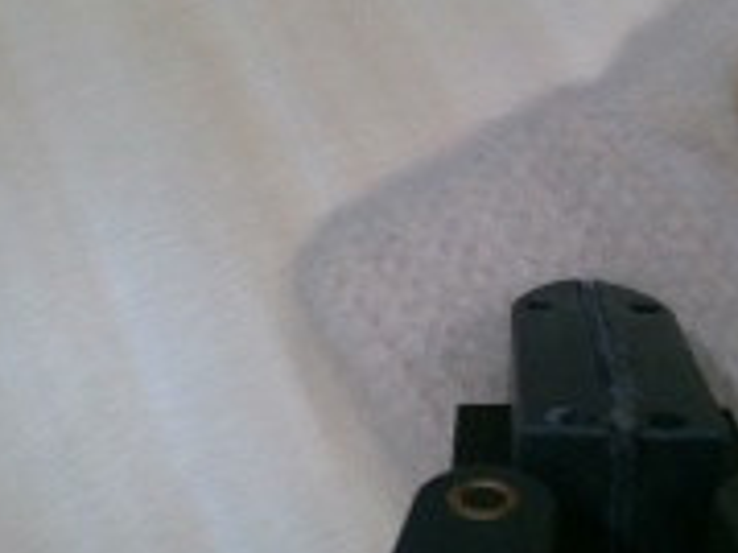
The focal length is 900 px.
depth reading for the surface at (278, 394) (millimetres):
127
farther object (the surface at (719, 381) | the surface at (175, 212)):
surface at (175, 212)
Euclidean the surface at (364, 493)–the surface at (84, 163) (millimetres):
69
